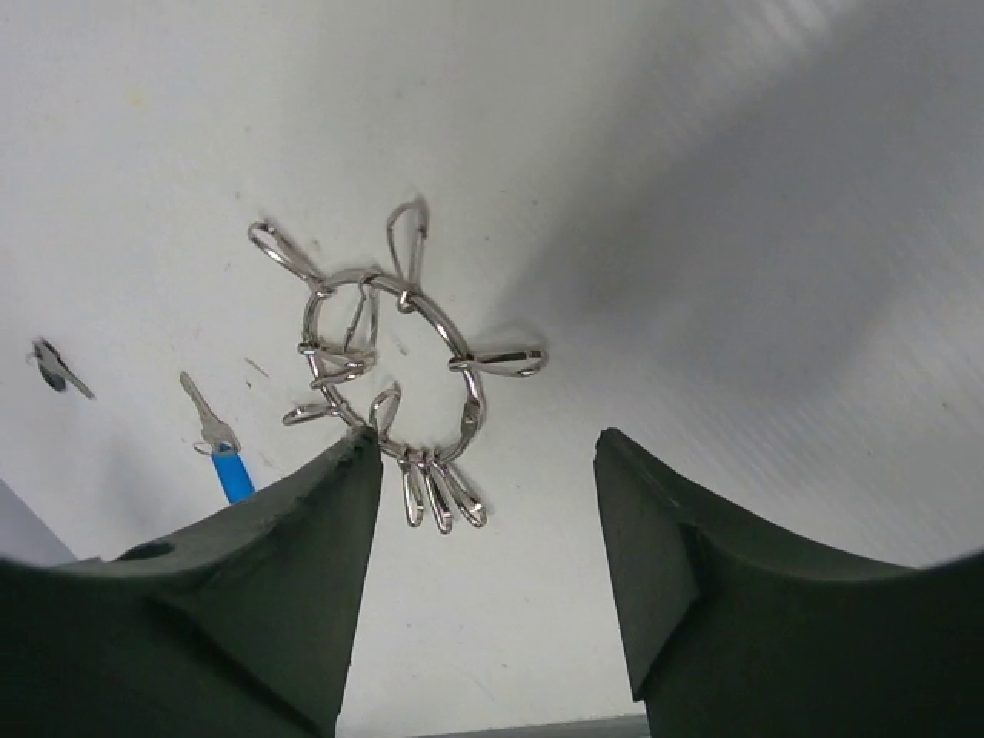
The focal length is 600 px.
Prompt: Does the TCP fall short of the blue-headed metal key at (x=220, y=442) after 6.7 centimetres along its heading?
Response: yes

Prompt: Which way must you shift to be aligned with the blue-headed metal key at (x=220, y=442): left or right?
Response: left

